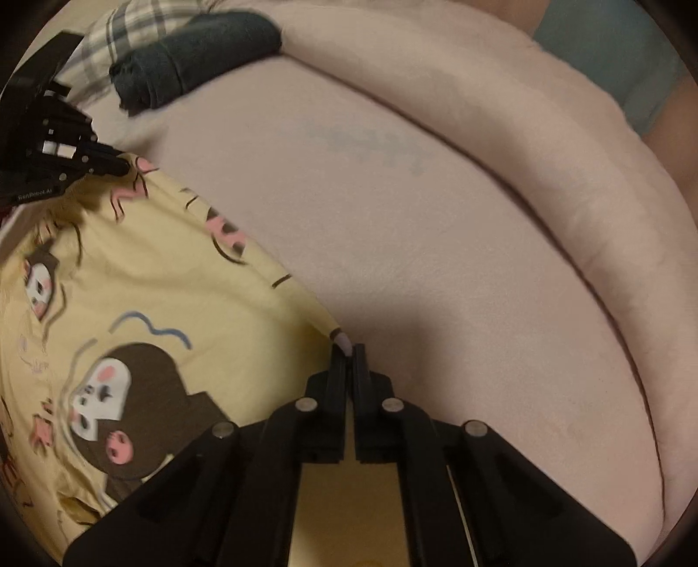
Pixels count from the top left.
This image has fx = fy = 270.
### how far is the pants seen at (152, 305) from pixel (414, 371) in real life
15.0 cm

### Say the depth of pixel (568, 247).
14.7 cm

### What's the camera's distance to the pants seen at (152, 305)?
12.4 cm

